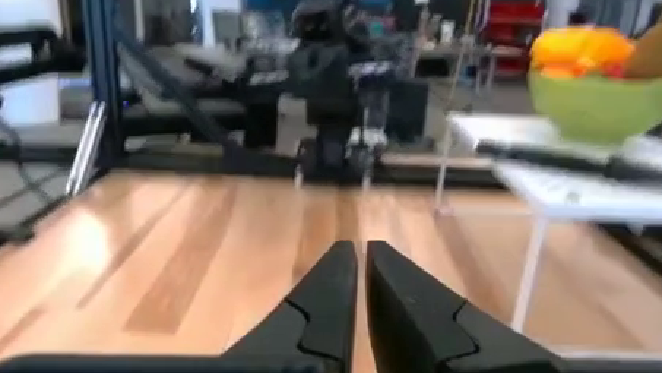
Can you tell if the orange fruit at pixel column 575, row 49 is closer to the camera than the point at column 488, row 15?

Yes

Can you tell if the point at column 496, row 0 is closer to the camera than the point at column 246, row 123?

No

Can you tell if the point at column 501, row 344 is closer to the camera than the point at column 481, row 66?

Yes

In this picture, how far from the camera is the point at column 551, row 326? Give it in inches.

16.9

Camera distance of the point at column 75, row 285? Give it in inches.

17.3

